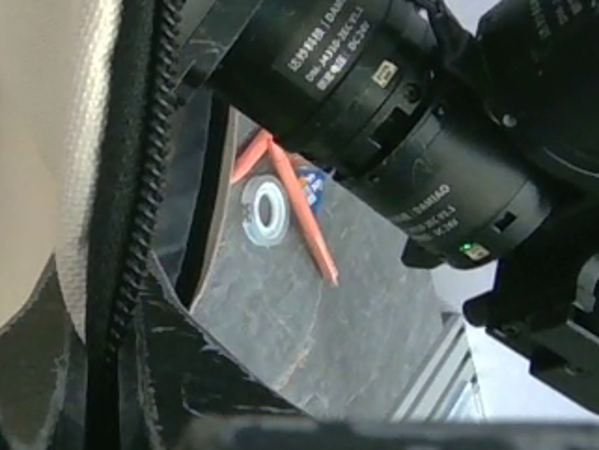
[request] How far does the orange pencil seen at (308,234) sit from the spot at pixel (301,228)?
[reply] 0.7 cm
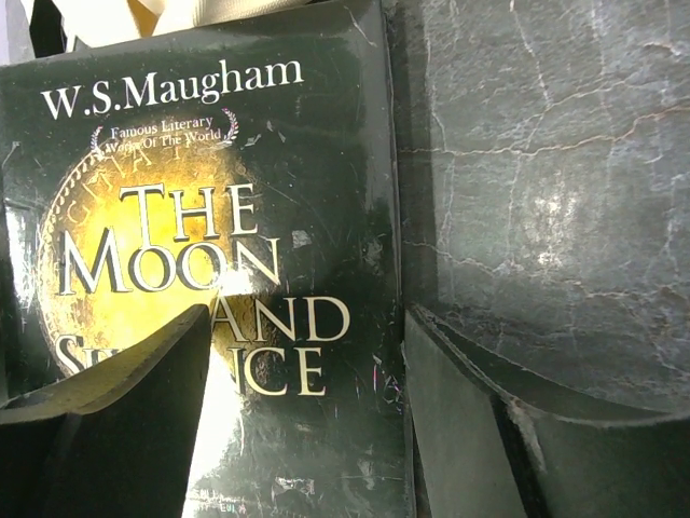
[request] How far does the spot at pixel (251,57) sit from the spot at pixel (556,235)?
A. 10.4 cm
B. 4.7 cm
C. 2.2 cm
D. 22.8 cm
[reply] A. 10.4 cm
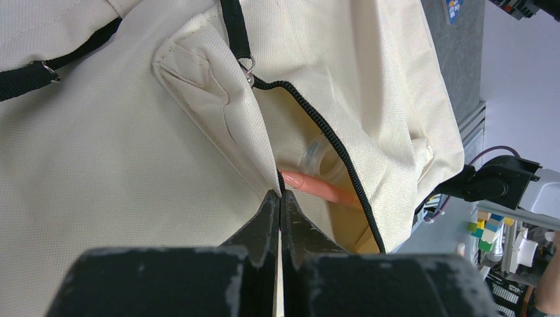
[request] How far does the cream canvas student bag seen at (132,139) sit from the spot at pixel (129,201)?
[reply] 3.2 cm
